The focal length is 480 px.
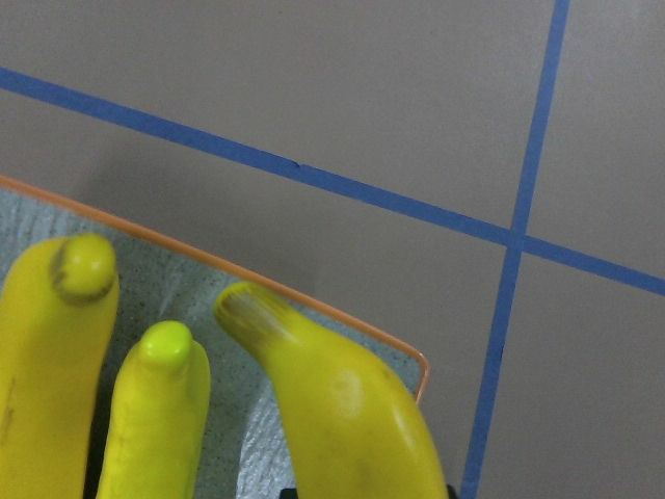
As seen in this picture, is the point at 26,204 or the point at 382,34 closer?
the point at 26,204

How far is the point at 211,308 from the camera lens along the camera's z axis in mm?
191

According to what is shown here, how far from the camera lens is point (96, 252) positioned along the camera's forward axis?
0.14 metres

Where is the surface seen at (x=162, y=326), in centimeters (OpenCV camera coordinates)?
(-5.1, 2.3, 14.5)

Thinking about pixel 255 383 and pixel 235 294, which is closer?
pixel 235 294

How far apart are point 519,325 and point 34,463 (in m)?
0.24

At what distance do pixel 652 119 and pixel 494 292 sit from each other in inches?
6.43

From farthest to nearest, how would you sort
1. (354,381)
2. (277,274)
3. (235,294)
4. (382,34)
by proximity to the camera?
1. (382,34)
2. (277,274)
3. (235,294)
4. (354,381)

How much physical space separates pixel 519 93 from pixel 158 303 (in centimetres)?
23.8

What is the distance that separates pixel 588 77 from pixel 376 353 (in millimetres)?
237

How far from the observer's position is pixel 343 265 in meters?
0.26

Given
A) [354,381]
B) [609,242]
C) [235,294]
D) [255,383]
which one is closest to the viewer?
[354,381]

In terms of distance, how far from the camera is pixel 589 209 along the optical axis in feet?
0.97

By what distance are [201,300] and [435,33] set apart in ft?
0.68

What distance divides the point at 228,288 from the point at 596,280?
0.778 feet

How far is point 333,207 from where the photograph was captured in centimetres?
25.9

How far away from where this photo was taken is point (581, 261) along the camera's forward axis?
0.29 meters

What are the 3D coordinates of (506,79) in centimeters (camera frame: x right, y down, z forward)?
(10.5, -10.4, 29.0)

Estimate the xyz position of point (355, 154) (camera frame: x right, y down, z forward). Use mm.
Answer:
(13, -53, 265)

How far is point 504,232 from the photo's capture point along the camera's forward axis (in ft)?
0.92

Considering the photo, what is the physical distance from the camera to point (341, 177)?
0.858ft

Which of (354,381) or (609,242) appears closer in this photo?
(354,381)

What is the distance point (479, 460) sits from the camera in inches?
10.41
